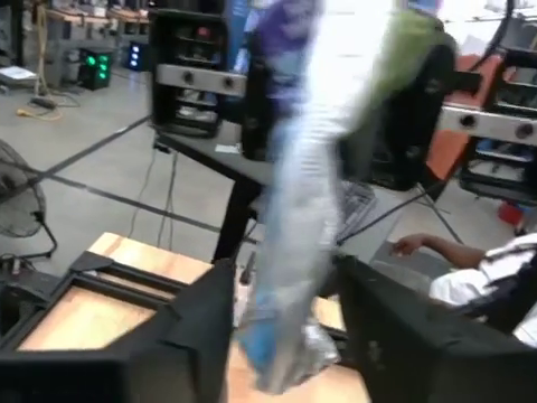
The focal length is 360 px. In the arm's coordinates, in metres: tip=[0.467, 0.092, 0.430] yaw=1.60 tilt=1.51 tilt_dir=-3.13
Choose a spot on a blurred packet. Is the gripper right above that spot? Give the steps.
Blurred packet: pixel (303, 213)
Spot straight below the gripper: (283, 268)
Offset right in the image ≈ -0.004 m
Offset up in the image ≈ -0.016 m (measured in the arm's xy plane; from this camera angle, the point appears above the landing spot)
Image right, in the arm's axes = (cos(yaw), sin(yaw)) = (cos(1.60), sin(1.60)) = (-0.029, 1.000)
Image up, in the arm's axes = (-sin(yaw), cos(yaw)) = (-1.000, -0.029)
Move = offset right * image right + offset up * image up = -0.004 * (-0.029, 1.000) + (-0.016) * (-1.000, -0.029) = (0.016, -0.004) m
New position = tip + move = (0.467, 0.092) + (0.016, -0.004) = (0.483, 0.088) m
Distance to move = sqrt(0.016^2 + (-0.004)^2) = 0.016 m
Lined up (within 0.02 m)? 0.016 < 0.02, so yes
